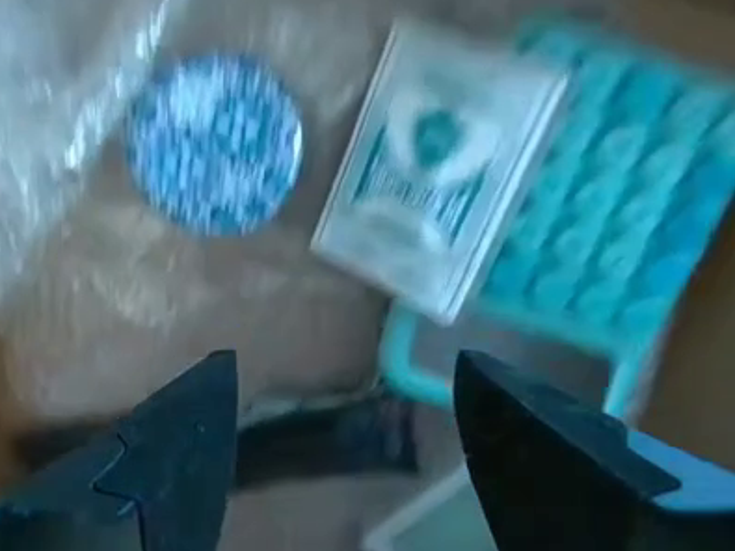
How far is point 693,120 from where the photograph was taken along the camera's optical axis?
25.2 cm

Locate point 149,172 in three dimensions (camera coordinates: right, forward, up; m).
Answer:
(-0.095, 0.253, 0.045)

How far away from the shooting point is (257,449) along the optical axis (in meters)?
0.288

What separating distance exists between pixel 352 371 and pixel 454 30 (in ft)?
0.525

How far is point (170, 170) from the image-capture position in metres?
0.254

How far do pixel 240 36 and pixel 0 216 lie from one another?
0.133m

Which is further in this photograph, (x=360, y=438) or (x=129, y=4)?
(x=360, y=438)

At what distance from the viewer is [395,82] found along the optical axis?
25.2 centimetres

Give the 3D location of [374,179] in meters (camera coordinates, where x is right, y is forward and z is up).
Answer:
(0.002, 0.261, 0.041)

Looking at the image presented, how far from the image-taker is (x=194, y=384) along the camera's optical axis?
8.6 cm

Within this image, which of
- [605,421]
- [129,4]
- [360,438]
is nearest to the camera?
[605,421]

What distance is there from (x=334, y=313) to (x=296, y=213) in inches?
2.04

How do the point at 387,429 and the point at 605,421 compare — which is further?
the point at 387,429

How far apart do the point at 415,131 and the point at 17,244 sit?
0.602 ft

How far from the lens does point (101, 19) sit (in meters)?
0.232

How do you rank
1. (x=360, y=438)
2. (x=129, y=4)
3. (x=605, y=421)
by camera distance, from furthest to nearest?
(x=360, y=438)
(x=129, y=4)
(x=605, y=421)

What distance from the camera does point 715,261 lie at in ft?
1.002

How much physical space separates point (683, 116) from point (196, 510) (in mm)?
248

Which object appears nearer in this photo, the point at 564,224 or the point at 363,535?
the point at 564,224

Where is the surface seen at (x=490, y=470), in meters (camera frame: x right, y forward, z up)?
(0.018, 0.093, -0.029)

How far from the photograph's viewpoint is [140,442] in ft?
0.220

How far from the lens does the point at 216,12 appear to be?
238 mm

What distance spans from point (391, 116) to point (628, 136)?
93mm
